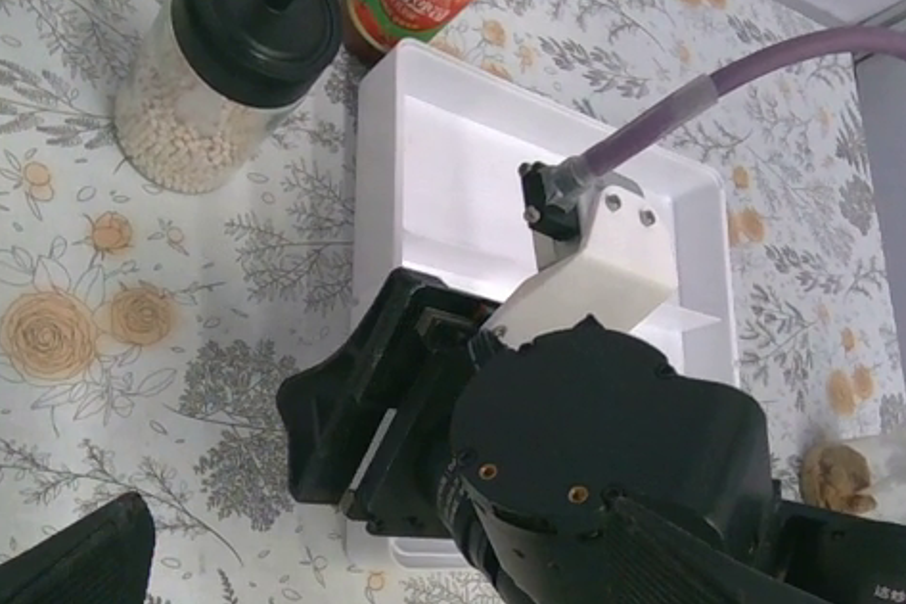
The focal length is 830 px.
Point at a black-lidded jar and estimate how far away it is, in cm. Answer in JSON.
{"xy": [238, 46], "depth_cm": 29.8}
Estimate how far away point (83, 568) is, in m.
0.11
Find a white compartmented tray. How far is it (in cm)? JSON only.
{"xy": [453, 127], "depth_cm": 49.1}
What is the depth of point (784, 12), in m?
0.74
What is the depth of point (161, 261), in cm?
37.9
